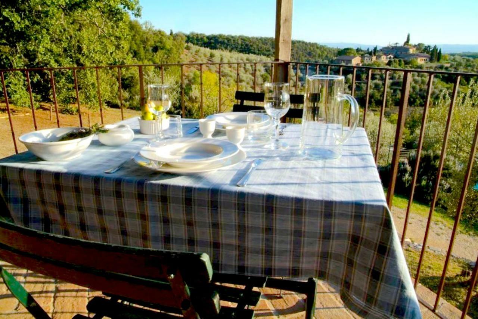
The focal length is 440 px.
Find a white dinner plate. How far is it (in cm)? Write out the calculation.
Position in the image: (189, 170)
Edge pixels: (137, 164), (245, 158)
Size in pixels = √((245 - 137)² + (164 - 158)²) = 108 px
Physical size ≈ 26.1 cm
Distance from the camera = focal length · physical size / size in pixels = 440 · 26.1 / 108 = 106.3 cm
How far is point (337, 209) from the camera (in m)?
0.923
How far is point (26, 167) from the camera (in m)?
1.092
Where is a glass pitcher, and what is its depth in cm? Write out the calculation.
Position in the image: (326, 117)
Edge pixels: (322, 158), (329, 75)
Size in pixels = √((329 - 322)² + (158 - 75)²) = 83 px
Physical size ≈ 21.9 cm
Distance from the camera = focal length · physical size / size in pixels = 440 · 21.9 / 83 = 116.1 cm
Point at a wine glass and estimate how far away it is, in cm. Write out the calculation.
Position in the image: (277, 107)
Edge pixels: (276, 83), (278, 149)
Size in pixels = √((278 - 276)² + (149 - 83)²) = 66 px
Physical size ≈ 19.0 cm
Distance from the camera = focal length · physical size / size in pixels = 440 · 19.0 / 66 = 126.7 cm
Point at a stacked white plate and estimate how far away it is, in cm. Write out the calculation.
Position in the image: (189, 155)
Edge pixels: (133, 158), (245, 154)
Size in pixels = √((245 - 133)² + (158 - 154)²) = 112 px
Physical size ≈ 28.3 cm
Distance from the camera = focal length · physical size / size in pixels = 440 · 28.3 / 112 = 111.2 cm
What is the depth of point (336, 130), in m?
1.183
